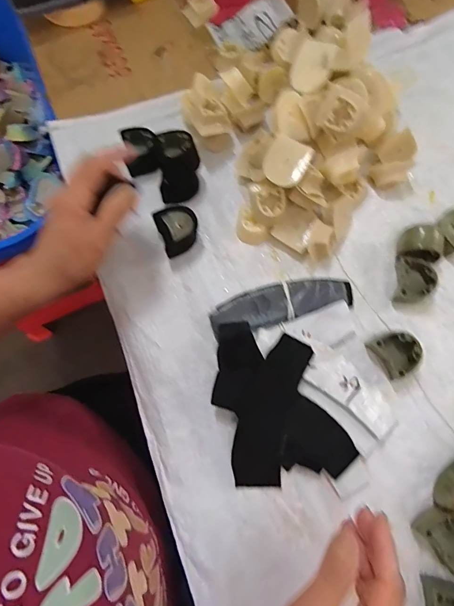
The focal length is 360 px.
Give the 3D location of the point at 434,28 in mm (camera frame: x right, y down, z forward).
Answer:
(290, -386, 485)

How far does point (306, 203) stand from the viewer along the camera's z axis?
0.411 meters

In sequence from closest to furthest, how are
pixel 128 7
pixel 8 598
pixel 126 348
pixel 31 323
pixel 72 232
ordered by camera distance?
1. pixel 8 598
2. pixel 72 232
3. pixel 126 348
4. pixel 128 7
5. pixel 31 323

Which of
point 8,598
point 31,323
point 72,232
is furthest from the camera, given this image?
point 31,323

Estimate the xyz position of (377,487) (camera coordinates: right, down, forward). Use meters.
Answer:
(0.144, 0.176, 0.353)

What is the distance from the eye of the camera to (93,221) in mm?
319

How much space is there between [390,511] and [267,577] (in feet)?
0.422

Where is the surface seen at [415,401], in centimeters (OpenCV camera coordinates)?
(19.3, 10.0, 37.2)

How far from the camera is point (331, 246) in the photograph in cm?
39.8

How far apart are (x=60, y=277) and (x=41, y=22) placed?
40.0cm

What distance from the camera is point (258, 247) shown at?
0.424 meters

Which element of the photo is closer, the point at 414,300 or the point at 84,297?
the point at 414,300

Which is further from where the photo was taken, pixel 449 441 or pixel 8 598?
pixel 449 441

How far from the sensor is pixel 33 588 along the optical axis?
179 millimetres

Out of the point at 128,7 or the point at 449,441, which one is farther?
the point at 128,7

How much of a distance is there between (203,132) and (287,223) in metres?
0.146

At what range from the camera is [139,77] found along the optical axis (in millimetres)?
494

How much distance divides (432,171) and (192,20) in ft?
1.293

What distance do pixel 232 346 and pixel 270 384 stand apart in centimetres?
5.2

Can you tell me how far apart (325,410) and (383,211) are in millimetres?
241

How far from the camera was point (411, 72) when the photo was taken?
47.2 cm

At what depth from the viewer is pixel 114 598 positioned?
205mm

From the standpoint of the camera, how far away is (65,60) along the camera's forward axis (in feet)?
1.585
